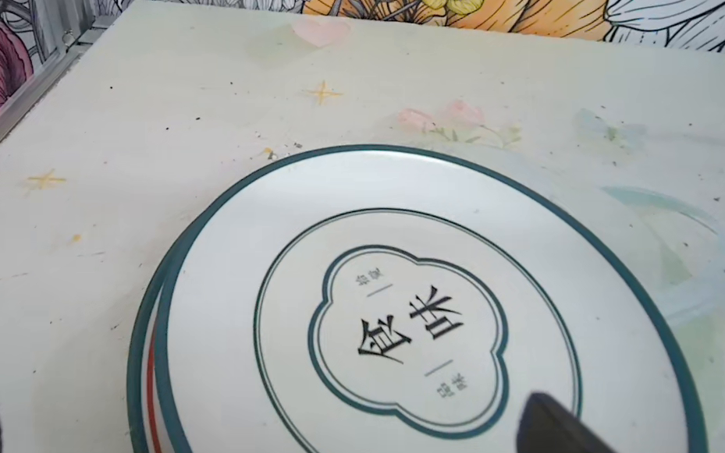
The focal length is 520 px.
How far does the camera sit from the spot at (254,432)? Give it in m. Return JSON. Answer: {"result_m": 0.179}
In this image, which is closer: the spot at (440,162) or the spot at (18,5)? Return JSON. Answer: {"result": "spot at (440,162)"}
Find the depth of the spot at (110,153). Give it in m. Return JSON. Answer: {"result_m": 0.310}
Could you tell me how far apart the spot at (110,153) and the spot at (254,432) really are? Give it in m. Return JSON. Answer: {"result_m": 0.208}
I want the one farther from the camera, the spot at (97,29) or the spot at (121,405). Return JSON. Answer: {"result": "spot at (97,29)"}
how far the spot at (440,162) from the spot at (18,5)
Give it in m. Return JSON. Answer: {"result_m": 0.388}
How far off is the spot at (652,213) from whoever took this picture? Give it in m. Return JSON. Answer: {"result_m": 0.335}
